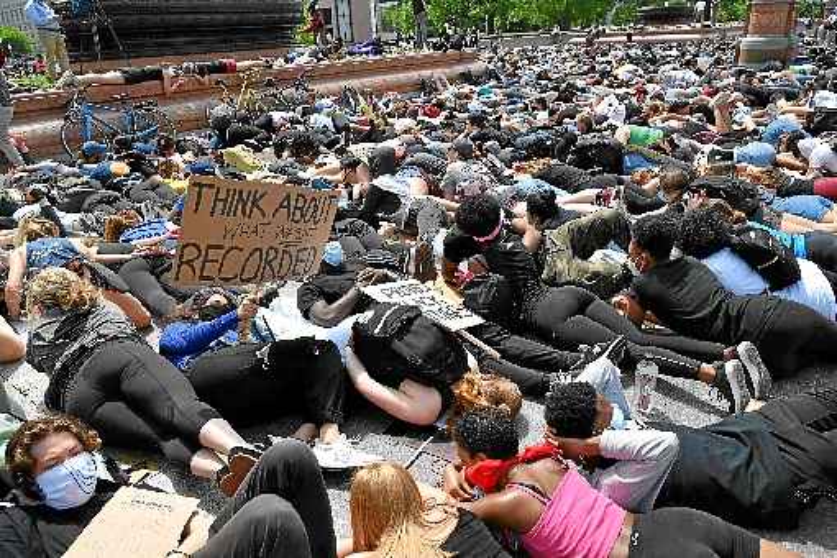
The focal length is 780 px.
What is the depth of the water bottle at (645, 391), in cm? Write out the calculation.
Edges: (648, 361), (639, 415)
Real span ≈ 31.3 cm
Span in pixels = √((648 − 639)² + (415 − 361)²) = 55 px
Depth = focal length × real span ÷ span in pixels = 780 × 31.3 ÷ 55 = 443.9 cm
